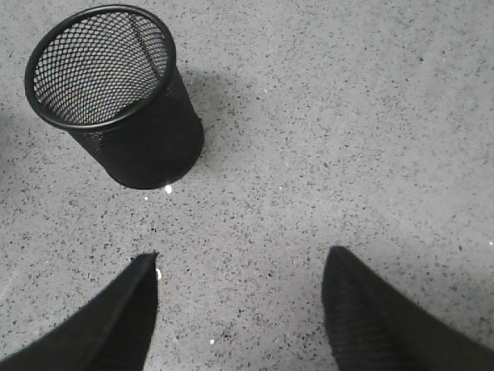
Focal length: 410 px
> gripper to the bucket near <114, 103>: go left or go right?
Left!
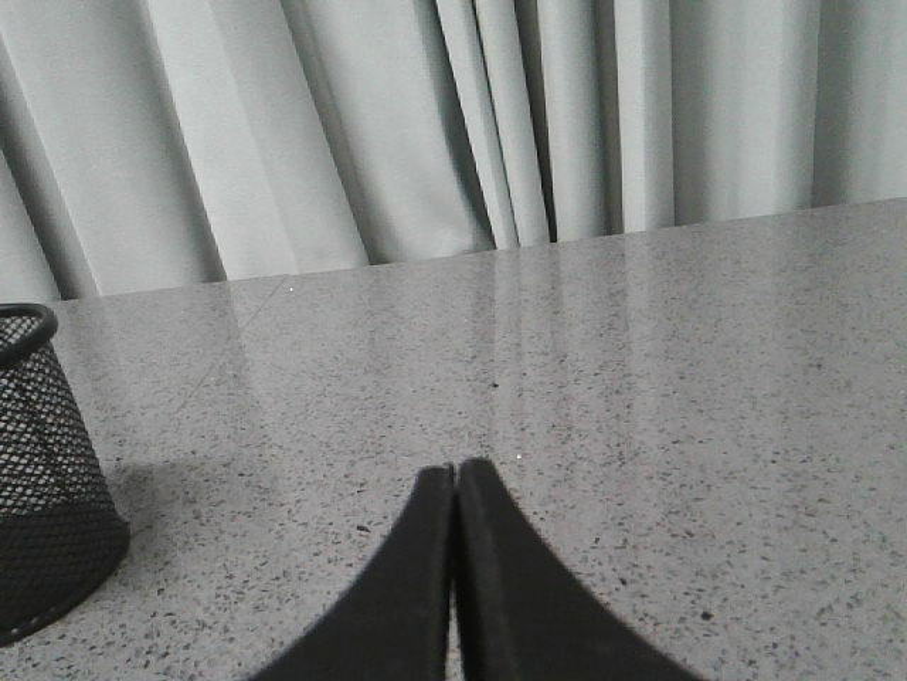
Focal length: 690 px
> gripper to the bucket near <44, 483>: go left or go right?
Left!
